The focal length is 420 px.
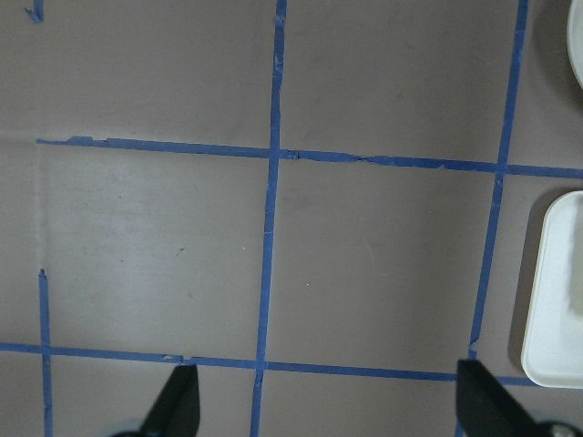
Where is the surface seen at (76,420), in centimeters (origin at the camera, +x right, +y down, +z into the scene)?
(-26.1, 24.3, 49.6)

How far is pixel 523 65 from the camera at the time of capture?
1.391 feet

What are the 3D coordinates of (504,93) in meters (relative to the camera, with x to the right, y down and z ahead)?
(0.212, -0.125, 0.429)

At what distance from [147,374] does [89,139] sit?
271mm

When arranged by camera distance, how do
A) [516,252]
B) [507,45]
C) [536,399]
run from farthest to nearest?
[536,399]
[516,252]
[507,45]

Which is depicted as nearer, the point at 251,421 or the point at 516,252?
the point at 516,252

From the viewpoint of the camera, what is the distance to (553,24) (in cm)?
41.7

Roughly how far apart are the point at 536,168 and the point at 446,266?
0.138 metres

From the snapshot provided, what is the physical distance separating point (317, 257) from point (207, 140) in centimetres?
17.1

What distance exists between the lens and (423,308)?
0.469 meters

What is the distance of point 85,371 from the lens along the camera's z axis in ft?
1.592

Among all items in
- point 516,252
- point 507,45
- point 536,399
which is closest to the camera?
point 507,45

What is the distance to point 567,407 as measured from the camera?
0.489 metres

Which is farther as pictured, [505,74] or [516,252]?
[516,252]

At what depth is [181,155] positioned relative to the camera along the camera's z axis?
0.442 metres

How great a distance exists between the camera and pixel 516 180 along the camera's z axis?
1.458ft

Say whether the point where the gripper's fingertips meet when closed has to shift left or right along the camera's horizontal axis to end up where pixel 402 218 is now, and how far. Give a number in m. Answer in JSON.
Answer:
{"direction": "right", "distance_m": 0.102}

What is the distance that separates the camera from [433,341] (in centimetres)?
47.6

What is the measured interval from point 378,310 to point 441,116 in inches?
8.67

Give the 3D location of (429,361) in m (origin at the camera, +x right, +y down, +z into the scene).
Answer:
(0.151, 0.167, 0.480)

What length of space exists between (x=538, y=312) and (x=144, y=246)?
44.1 centimetres

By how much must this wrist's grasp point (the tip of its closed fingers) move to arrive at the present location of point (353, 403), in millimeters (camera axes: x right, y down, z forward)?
(55, 159, 331)

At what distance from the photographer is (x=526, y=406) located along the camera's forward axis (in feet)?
1.605

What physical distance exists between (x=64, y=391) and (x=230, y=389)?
0.196 metres

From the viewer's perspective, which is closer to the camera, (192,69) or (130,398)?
(192,69)

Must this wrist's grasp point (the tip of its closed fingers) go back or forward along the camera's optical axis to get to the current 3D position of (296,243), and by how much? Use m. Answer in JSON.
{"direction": "forward", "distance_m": 0.298}

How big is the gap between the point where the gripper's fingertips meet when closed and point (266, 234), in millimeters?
302
